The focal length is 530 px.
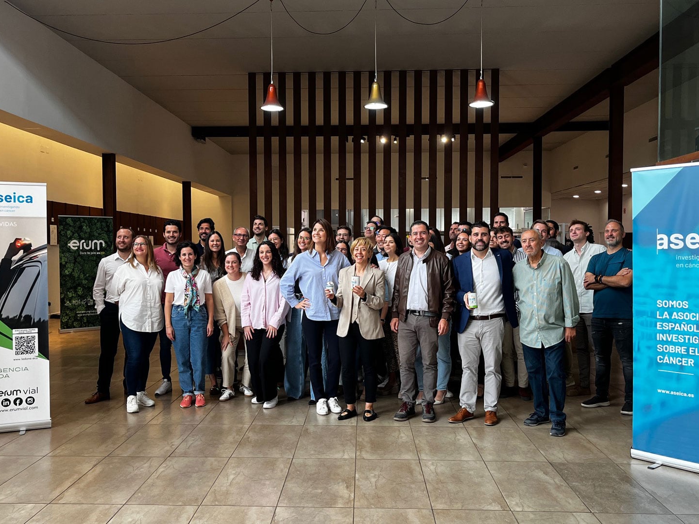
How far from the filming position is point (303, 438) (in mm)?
4170

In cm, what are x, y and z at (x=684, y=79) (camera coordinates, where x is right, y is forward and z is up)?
(276, 450, 151)

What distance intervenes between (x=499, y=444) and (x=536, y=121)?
36.5ft

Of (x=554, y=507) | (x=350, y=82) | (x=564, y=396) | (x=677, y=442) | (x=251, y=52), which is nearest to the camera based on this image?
(x=554, y=507)

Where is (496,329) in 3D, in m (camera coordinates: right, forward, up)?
(1.23, 4.52, -0.57)

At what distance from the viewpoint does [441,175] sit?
19.3m

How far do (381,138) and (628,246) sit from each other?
572 centimetres

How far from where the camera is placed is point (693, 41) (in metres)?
4.48

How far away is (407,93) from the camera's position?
1065cm

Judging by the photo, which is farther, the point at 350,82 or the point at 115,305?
the point at 350,82

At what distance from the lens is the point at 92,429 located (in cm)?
436

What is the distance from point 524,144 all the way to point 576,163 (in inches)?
66.2

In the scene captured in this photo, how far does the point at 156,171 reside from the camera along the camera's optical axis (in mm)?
11868

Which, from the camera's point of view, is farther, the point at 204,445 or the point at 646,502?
the point at 204,445

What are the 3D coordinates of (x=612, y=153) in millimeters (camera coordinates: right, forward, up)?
(4518, 9329, 1870)

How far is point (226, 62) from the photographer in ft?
28.6

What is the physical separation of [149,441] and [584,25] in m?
7.55

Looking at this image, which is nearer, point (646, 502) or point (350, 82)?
point (646, 502)

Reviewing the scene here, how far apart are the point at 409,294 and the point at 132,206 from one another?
33.0 ft

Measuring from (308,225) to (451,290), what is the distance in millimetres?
4850

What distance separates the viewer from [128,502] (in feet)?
10.2

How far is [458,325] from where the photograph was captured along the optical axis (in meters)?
4.68

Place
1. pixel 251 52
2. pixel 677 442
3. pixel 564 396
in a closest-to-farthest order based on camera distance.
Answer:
pixel 677 442
pixel 564 396
pixel 251 52
